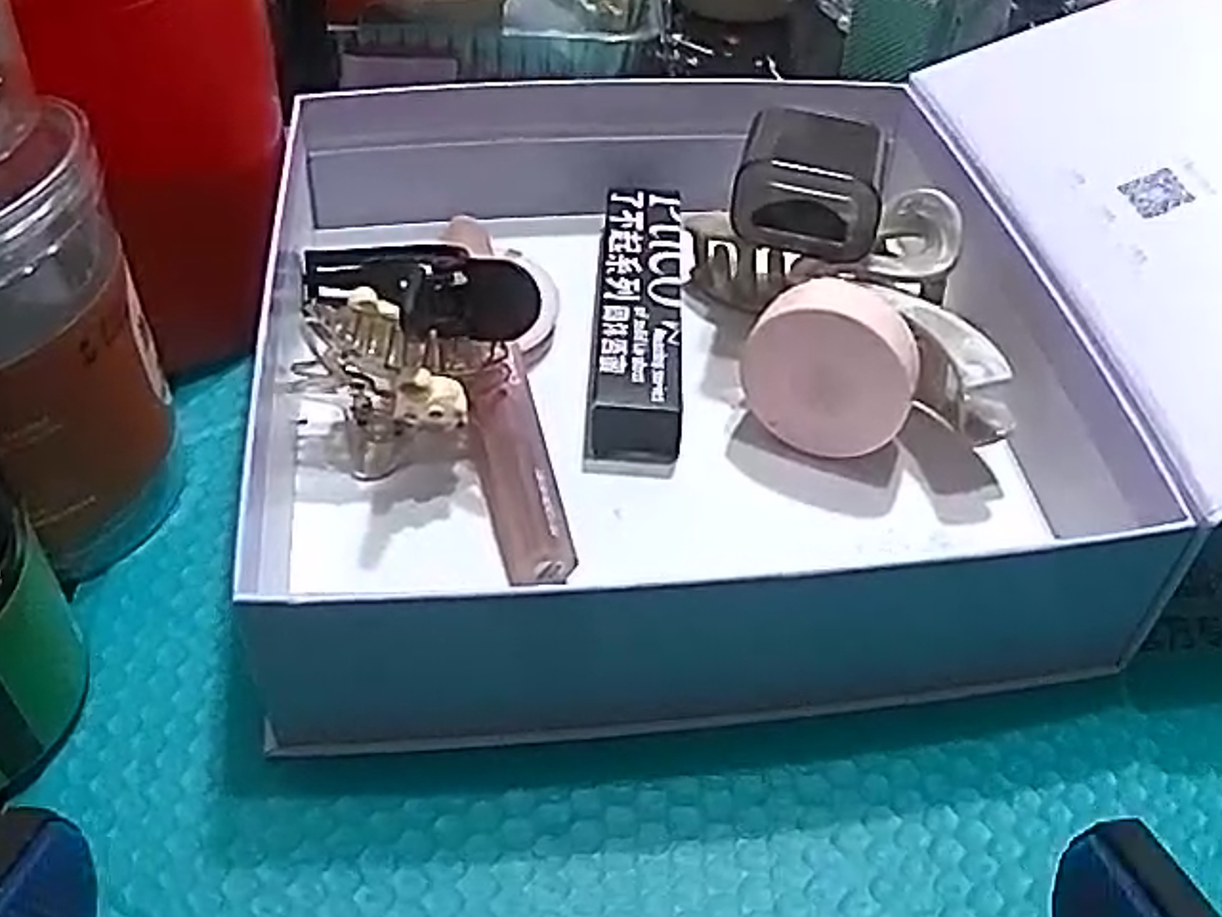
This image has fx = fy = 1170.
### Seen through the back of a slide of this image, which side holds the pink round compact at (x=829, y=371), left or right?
Left

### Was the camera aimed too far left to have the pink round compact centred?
Yes

